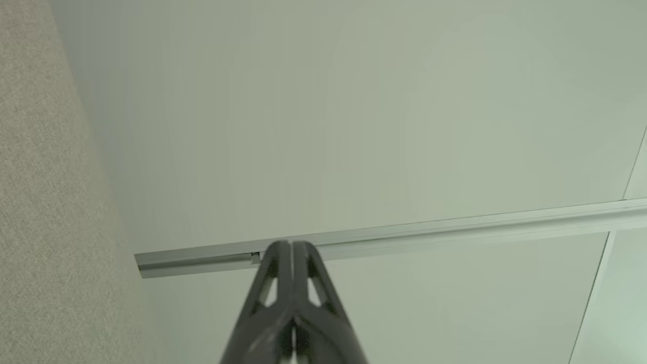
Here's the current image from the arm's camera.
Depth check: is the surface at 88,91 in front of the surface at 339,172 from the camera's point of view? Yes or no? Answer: Yes
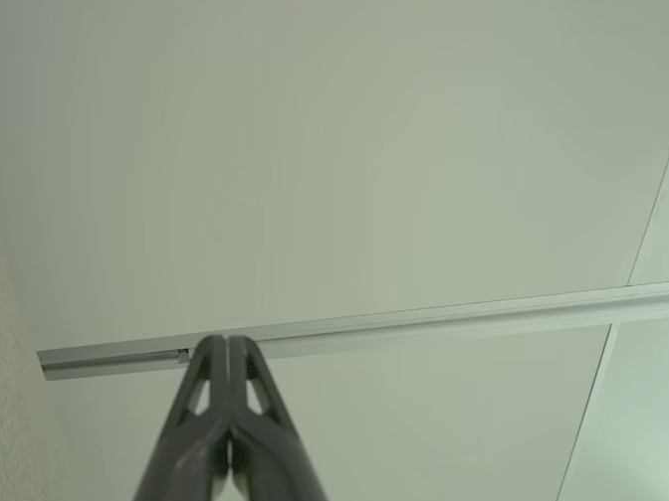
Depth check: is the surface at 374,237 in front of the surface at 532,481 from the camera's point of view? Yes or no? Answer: Yes
